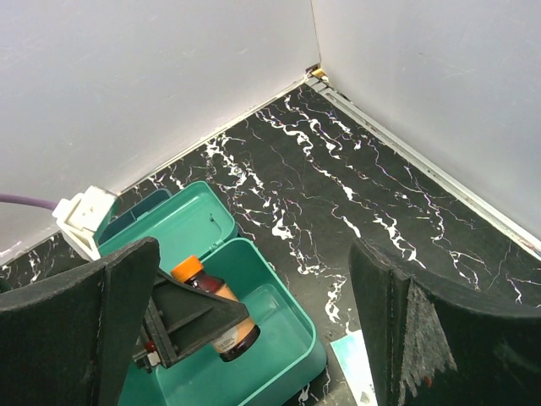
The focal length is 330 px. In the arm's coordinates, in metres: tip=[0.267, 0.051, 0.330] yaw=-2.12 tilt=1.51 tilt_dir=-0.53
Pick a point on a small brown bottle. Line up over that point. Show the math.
Small brown bottle: pixel (232, 344)
Where the gripper would land: (339, 367)
Error right in the picture ≈ -0.078 m
Error up in the picture ≈ 0.001 m
Picture right, in the arm's axes = (cos(yaw), sin(yaw)) = (cos(-2.12), sin(-2.12)) = (-0.522, -0.853)
Picture up, in the arm's axes = (-sin(yaw), cos(yaw)) = (0.853, -0.522)
Move = error right · picture right + error up · picture up = -0.078 · (-0.522, -0.853) + 0.001 · (0.853, -0.522) = (0.042, 0.066) m
Goal = tip + move = (0.267, 0.051) + (0.042, 0.066) = (0.309, 0.117) m
Length of the move = √(0.042² + 0.066²) = 0.078 m
Lined up to begin with (within 0.02 m)? 0.078 ≥ 0.02, so no
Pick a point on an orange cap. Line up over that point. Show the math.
Orange cap: pixel (190, 266)
Where the gripper would land: (339, 367)
Error right in the picture ≈ -0.104 m
Error up in the picture ≈ 0.062 m
Picture right, in the arm's axes = (cos(yaw), sin(yaw)) = (cos(-2.12), sin(-2.12)) = (-0.522, -0.853)
Picture up, in the arm's axes = (-sin(yaw), cos(yaw)) = (0.853, -0.522)
Move = error right · picture right + error up · picture up = -0.104 · (-0.522, -0.853) + 0.062 · (0.853, -0.522) = (0.107, 0.056) m
Goal = tip + move = (0.267, 0.051) + (0.107, 0.056) = (0.374, 0.107) m
Length of the move = √(0.107² + 0.056²) = 0.121 m
Lined up to begin with (within 0.02 m)? 0.121 ≥ 0.02, so no
